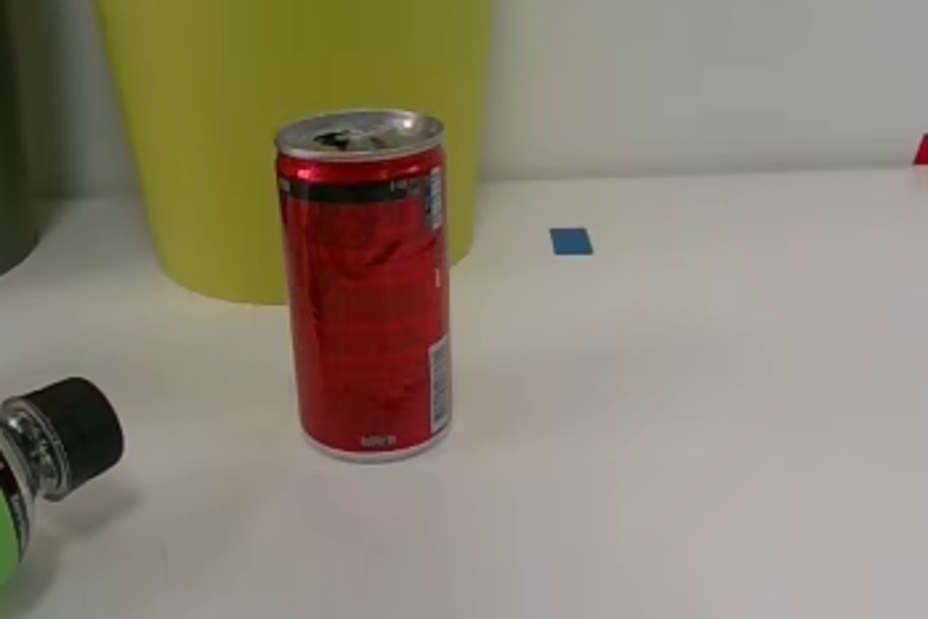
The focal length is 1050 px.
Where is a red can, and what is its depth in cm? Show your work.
Position in the image: (365, 248)
Endpoints: (358, 112), (371, 457)
Size in pixels = √((371 - 358)² + (457 - 112)²) = 345 px
True size ≈ 11.1 cm
Depth = focal length · true size / size in pixels = 1050 · 11.1 / 345 = 33.8 cm
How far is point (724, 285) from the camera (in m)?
0.466
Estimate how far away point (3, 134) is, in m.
0.499
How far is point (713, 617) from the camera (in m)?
0.275
